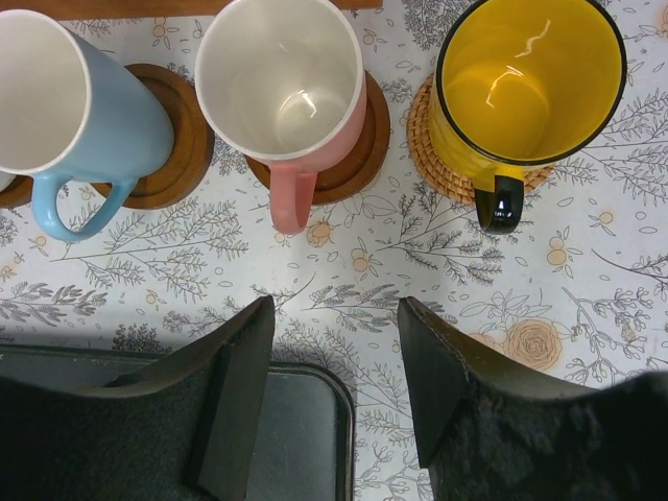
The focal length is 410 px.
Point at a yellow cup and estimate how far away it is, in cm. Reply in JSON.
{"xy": [527, 88], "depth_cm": 27.0}
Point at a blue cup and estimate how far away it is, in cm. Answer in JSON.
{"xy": [75, 101], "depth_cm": 26.8}
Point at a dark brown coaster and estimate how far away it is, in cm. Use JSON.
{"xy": [356, 171], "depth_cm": 29.1}
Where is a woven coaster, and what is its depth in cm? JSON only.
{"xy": [449, 183], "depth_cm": 28.7}
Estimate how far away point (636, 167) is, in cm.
27.7
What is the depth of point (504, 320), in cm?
29.3
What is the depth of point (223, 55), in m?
0.21
